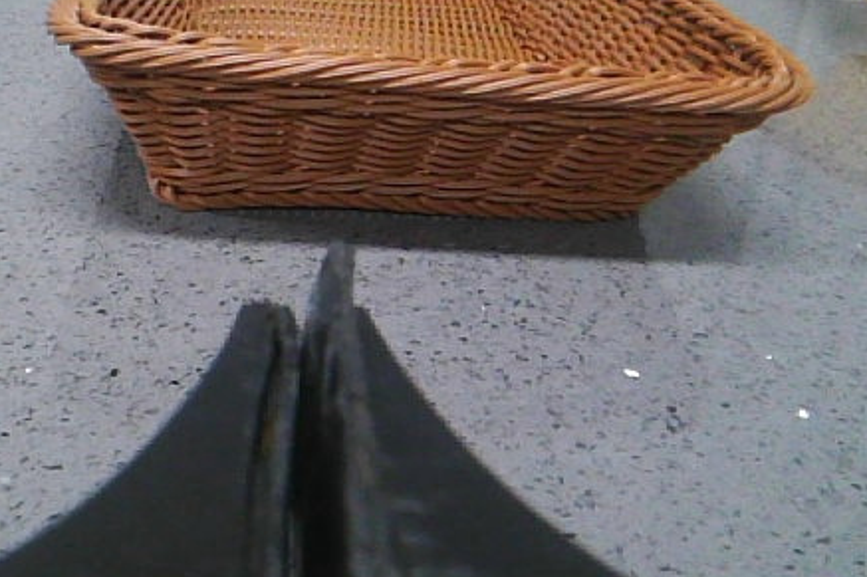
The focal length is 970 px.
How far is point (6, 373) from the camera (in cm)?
24.2
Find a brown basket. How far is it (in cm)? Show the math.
Location: (411, 102)
Endpoints: (51, 34), (791, 54)
Size in the image = √((791 − 51)² + (54 − 34)²) = 740 px
Actual size ≈ 23.6 cm
Depth = focal length × actual size / size in the image = 970 × 23.6 / 740 = 30.9 cm
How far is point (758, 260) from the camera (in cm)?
32.9
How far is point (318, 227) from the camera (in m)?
0.323
